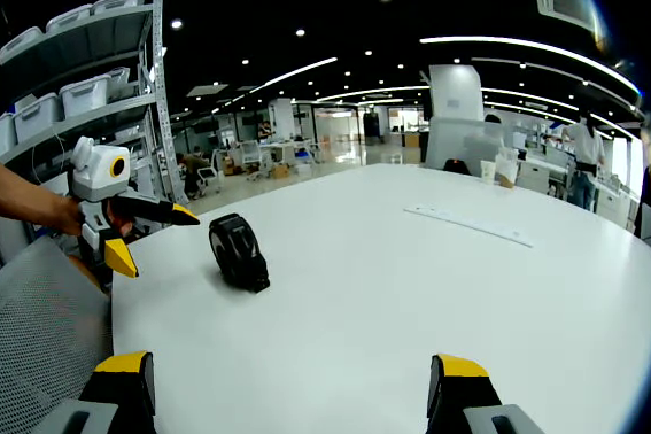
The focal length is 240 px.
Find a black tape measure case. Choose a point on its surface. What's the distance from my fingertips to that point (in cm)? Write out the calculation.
Where the fingertips would meet: pixel (299, 349), depth ≈ 12.5 cm
Black tape measure case: pixel (234, 243), depth ≈ 29.2 cm
Forward = object depth - fingertip depth = 29.2 - 12.5 = 16.7 cm
Right of the fingertips ≈ -7.4 cm
Down from the fingertips ≈ -5.5 cm
Distance = sqrt(forward^2 + right^2 + down^2) = sqrt(16.7^2 + (-7.4)^2 + (-5.5)^2) = 19.1 cm
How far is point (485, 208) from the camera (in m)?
0.448
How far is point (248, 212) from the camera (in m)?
0.592
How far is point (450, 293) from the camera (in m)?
0.237
